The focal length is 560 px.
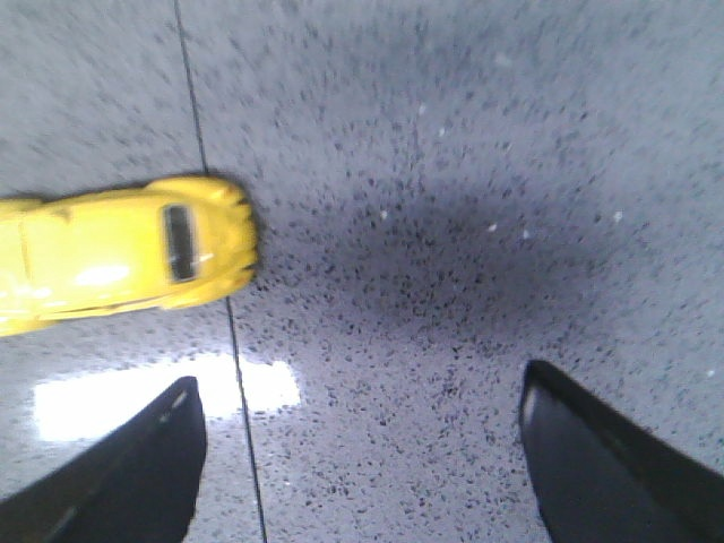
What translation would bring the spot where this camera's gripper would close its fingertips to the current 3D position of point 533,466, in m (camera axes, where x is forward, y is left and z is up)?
(-0.007, -0.031, -0.009)

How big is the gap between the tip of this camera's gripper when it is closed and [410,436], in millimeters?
122

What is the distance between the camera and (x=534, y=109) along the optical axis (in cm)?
22.8

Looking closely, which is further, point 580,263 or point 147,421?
point 580,263

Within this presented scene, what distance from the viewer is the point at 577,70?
9.01 inches

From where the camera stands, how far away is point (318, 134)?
222 mm

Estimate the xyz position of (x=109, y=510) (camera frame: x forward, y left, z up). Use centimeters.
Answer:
(7.3, 3.2, -3.3)

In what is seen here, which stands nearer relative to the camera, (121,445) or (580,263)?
(121,445)

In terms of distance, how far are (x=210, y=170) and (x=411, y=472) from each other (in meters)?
0.15

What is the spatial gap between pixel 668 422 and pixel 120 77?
0.864 feet

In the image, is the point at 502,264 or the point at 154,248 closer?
the point at 154,248

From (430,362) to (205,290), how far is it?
95 mm

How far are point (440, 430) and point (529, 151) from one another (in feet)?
0.40

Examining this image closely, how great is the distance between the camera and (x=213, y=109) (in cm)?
21.9

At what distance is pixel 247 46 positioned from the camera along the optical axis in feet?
0.72

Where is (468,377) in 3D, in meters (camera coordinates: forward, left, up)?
(0.231, -0.046, -0.049)

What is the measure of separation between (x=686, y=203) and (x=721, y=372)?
7.4 cm

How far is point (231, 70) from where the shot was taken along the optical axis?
0.717 ft

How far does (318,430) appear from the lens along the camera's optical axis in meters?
0.23

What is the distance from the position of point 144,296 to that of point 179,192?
0.04 m

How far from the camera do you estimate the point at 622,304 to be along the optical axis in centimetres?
23.5

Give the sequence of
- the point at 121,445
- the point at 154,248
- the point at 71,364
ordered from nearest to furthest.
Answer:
the point at 121,445 → the point at 154,248 → the point at 71,364

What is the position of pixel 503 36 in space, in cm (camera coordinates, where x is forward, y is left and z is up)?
(22.6, -5.8, 8.9)

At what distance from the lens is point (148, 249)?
19.9 centimetres

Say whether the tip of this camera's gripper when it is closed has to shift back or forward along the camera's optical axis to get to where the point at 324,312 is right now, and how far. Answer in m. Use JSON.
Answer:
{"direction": "forward", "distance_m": 0.109}

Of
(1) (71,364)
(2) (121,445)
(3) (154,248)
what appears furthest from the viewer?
(1) (71,364)

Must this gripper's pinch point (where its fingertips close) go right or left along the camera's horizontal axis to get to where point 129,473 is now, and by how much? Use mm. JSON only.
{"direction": "left", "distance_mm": 36}
